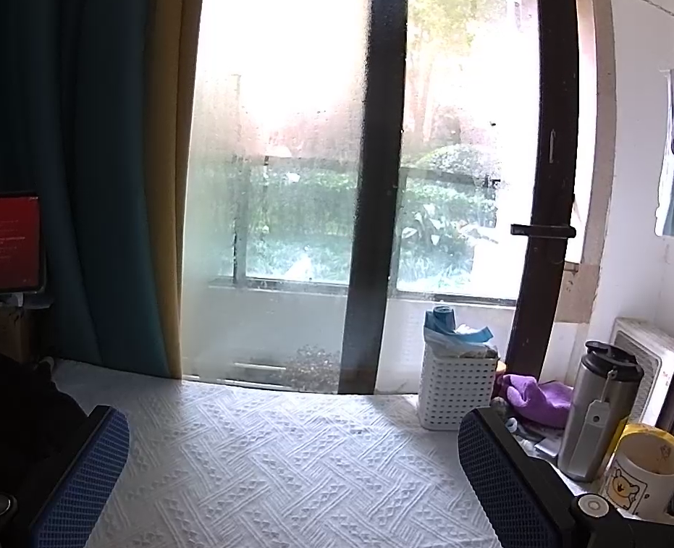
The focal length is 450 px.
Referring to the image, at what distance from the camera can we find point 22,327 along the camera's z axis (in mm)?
547

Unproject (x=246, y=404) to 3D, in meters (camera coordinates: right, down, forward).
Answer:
(-0.135, 0.197, 0.648)

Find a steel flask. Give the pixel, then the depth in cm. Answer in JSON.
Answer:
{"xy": [599, 418], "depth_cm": 44.5}

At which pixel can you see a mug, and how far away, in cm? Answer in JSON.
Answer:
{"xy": [649, 475], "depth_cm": 36.0}

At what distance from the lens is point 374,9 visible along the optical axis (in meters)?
0.655

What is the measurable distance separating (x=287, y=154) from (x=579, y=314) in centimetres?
207.4

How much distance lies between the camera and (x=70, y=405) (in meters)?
0.458

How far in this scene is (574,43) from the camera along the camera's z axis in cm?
65.0

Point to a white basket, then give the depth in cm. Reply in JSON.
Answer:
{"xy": [457, 389], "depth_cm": 59.5}

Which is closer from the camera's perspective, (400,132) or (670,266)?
(400,132)

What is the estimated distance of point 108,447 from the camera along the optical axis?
3.57 inches

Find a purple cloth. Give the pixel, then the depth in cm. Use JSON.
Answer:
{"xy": [537, 396], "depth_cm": 58.3}

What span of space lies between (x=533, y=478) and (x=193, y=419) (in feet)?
1.916

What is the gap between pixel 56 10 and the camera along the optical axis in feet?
1.575

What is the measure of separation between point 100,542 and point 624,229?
8.313ft

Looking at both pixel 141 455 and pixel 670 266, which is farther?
pixel 670 266

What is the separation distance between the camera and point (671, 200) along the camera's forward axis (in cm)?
147.2

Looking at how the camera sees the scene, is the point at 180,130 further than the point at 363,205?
No

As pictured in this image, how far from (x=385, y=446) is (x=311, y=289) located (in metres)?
0.300

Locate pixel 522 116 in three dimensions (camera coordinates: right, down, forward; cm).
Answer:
(32.7, -27.4, 70.4)

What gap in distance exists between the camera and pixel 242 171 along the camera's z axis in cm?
69.9
